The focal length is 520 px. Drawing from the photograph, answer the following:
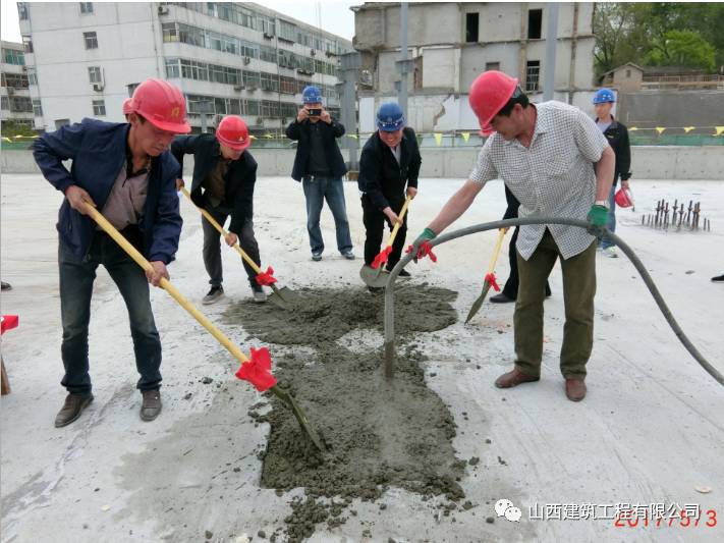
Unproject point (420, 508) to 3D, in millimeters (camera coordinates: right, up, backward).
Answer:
(243, -992, -2154)

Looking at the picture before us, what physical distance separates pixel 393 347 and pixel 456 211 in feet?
3.00

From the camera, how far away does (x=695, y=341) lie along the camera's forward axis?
3.69 meters

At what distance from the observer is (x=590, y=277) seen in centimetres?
285

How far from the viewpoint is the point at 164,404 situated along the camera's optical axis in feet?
9.83

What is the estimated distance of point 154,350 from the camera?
2.94 metres

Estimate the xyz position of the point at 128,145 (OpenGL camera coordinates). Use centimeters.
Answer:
(-117, 63, -258)

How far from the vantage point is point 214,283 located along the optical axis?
4.81 metres

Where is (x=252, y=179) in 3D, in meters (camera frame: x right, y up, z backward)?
(-0.95, 0.79, -4.46)

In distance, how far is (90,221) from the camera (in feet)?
8.54

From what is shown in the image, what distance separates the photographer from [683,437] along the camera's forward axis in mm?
2596

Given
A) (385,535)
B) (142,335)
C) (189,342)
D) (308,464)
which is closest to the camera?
(385,535)

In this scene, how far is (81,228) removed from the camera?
8.47 feet

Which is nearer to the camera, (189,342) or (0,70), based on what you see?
(189,342)

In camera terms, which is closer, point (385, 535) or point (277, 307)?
point (385, 535)

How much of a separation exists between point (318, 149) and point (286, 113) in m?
39.6

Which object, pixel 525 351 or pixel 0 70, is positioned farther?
pixel 0 70

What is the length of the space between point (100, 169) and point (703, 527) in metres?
3.09

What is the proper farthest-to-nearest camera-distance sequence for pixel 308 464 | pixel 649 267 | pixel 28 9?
pixel 28 9, pixel 649 267, pixel 308 464

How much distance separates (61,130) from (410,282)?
3421 mm

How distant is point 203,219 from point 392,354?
2.45 metres

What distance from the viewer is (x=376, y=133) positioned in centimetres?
480

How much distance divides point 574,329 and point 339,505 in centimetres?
168
